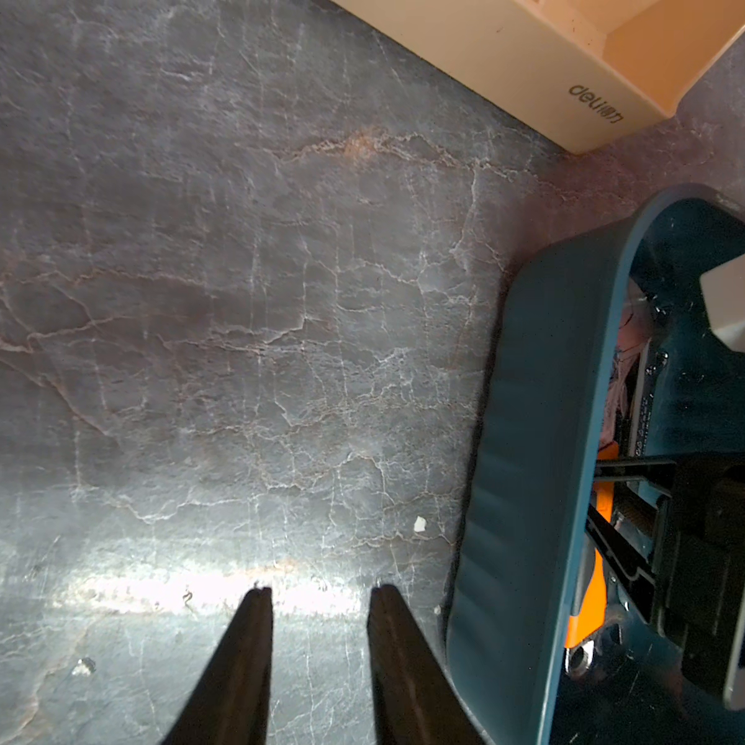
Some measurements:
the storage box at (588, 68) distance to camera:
0.17 m.
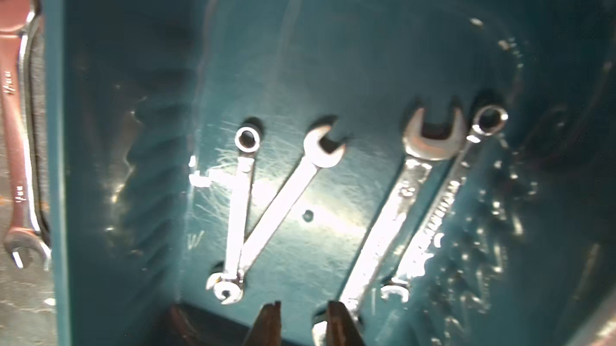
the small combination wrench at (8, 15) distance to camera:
0.14 m.
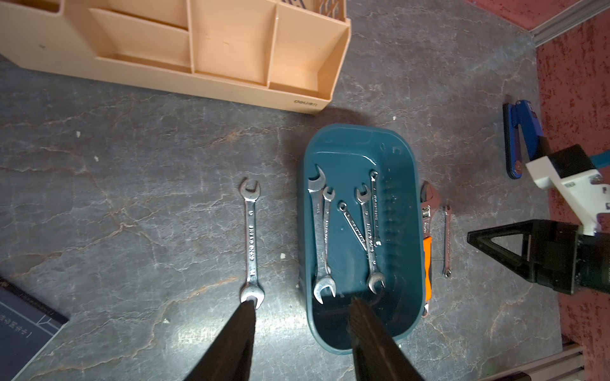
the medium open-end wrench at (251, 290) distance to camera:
0.26 m.
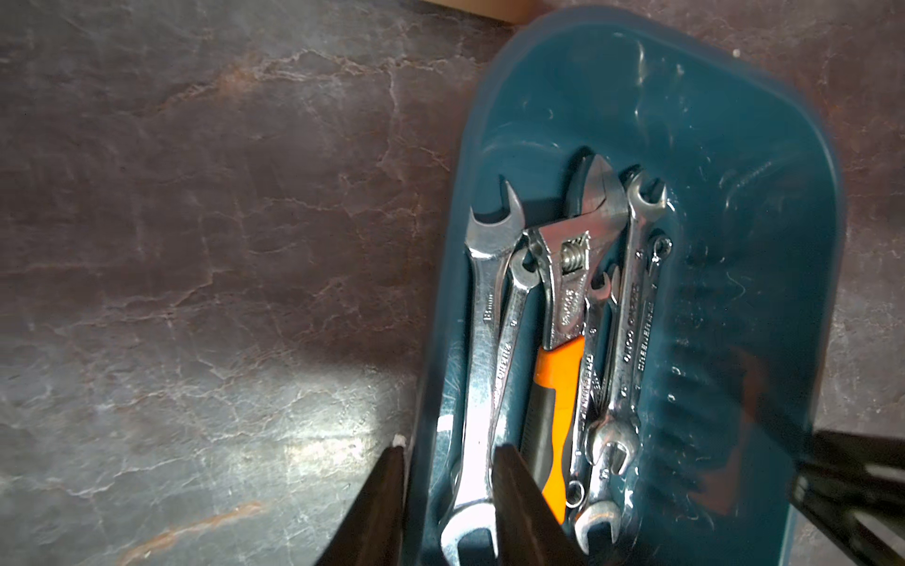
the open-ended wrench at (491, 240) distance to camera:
0.15 m.
